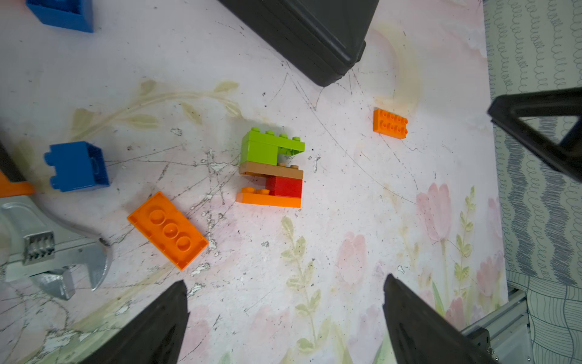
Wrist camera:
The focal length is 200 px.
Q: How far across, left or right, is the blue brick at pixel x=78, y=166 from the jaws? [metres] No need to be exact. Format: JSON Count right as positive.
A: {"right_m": -0.15}
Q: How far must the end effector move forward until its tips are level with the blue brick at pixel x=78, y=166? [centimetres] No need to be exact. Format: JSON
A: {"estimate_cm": 7}
